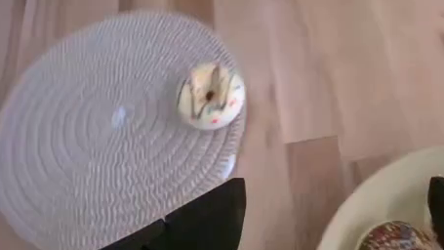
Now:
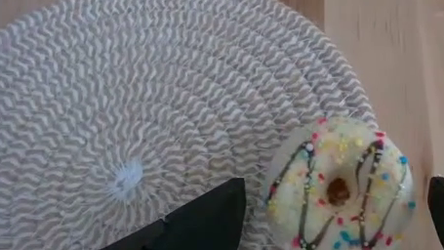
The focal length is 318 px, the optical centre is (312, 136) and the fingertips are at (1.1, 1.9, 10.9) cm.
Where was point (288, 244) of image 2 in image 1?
[192, 120]
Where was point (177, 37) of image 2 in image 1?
[131, 45]
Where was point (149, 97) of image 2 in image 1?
[122, 77]
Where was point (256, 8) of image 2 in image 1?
[172, 23]
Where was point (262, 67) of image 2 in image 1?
[176, 51]
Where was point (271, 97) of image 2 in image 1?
[183, 64]
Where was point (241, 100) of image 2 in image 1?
[168, 69]
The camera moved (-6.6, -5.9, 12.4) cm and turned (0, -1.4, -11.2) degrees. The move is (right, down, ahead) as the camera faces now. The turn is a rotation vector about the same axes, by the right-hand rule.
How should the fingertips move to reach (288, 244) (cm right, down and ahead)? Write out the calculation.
Same point in image 1: (192, 120)
Lens distortion: small
Without the rotation = (192, 120) rotated by (0, 1.4, 11.2) degrees = (206, 98)
Parallax in y = 98 - 244 = -146 px
Pixels from centre = 98 - 136 = -38 px
Depth = (focal length * move down - pixels from centre * move ahead) / parallax = (318 * (-5.9) - (-38) * 12.4) / (-146) = (-1876.2 - (-471.2)) / (-146) = -1405 / (-146) = 9.6 cm
Right of the camera = (x - centre x) * depth / focal length = (288 - 312) * 9.6 / 318 = -0.7 cm
Down from the camera = (y - centre y) * depth / focal length = (244 - 136) * 9.6 / 318 = 3.3 cm
From the fingertips = (right, down, depth) - fingertips = (-0.7, 3.3, 9.6) - (1.1, 1.9, 10.9) = (-1.8, 1.4, -1.3) cm
Between the fingers? yes
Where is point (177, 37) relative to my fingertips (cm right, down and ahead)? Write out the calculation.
Same point in image 1: (131, 45)
Lens distortion: small, but the parallax is too slight for a reliable depth
Depth by eye ≈ 14.0 cm
Right of the camera = (x - centre x) * depth / focal length = (177 - 312) * 14.0 / 318 = -5.9 cm
Down from the camera = (y - centre y) * depth / focal length = (37 - 136) * 14.0 / 318 = -4.4 cm
From the fingertips = (right, down, depth) - fingertips = (-5.9, -4.4, 14.0) - (1.1, 1.9, 10.9) = (-7.0, -6.3, 3.1) cm
Between the fingers? no
